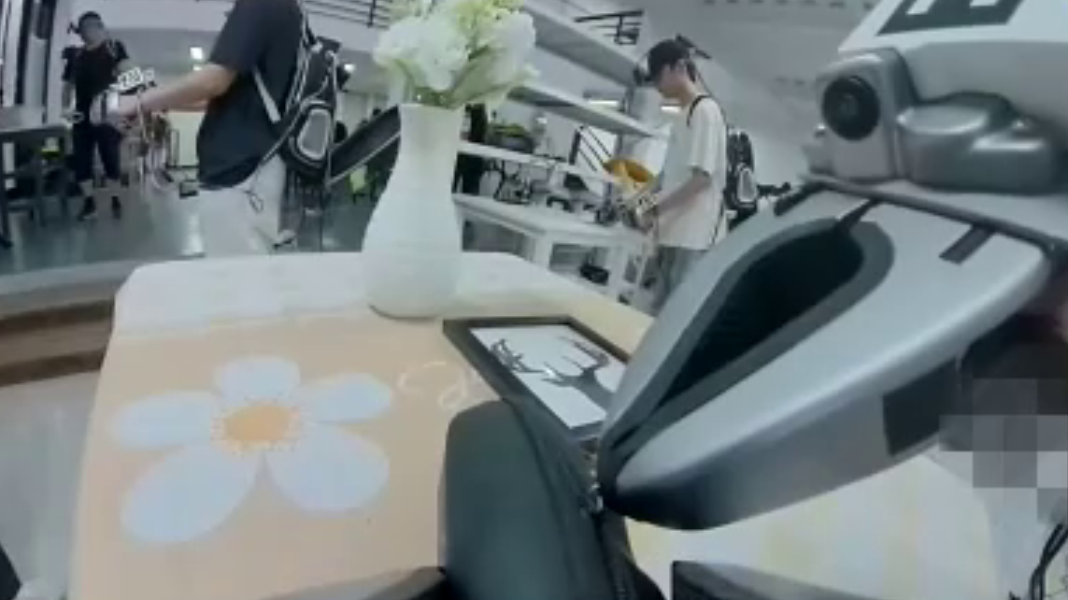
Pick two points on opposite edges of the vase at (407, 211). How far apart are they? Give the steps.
Real size ~ 8.0 cm
Edge pixels: (374, 211), (458, 211)
Size in pixels = 458 - 374 = 84 px
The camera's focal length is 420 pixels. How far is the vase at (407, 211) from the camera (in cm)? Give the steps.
Depth = focal length * real size / size in pixels = 420 * 8.0 / 84 = 40.0 cm
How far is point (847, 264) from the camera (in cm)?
9.7
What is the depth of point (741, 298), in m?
0.11
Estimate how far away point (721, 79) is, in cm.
397.8
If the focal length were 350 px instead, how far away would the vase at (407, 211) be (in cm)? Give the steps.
Depth = focal length * real size / size in pixels = 350 * 8.0 / 84 = 33.3 cm
